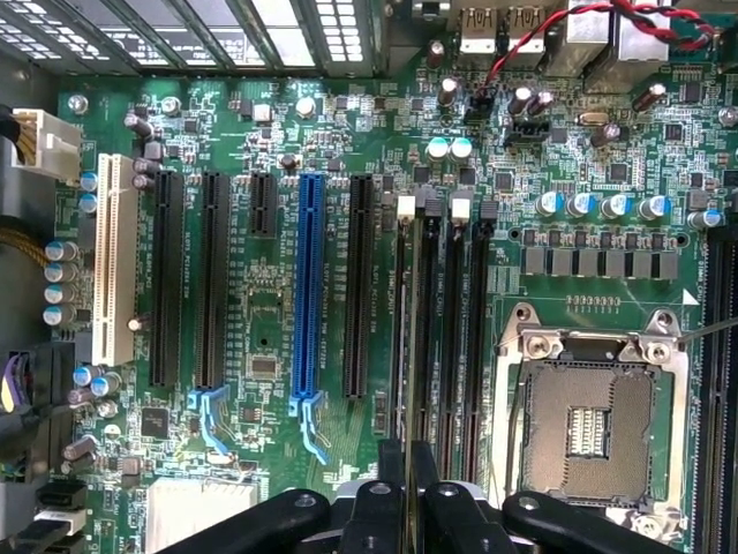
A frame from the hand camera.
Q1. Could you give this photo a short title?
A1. Robot gripper over a green motherboard

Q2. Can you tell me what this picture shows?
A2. It shows the inside of a computer case from above, with a green circuit board full of slots and small components, and a black gripper reaching in from the bottom edge.

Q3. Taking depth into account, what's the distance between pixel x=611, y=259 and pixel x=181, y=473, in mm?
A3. 201 mm

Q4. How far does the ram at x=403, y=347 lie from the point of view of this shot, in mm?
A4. 188 mm

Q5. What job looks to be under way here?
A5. A gripper seems to be handling a memory stick at the slots of a computer's motherboard.

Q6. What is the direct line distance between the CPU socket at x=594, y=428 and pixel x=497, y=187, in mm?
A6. 106 mm

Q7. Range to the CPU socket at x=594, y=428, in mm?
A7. 184 mm

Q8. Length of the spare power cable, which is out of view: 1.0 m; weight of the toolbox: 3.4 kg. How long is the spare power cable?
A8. The spare power cable is 1.0 m long.

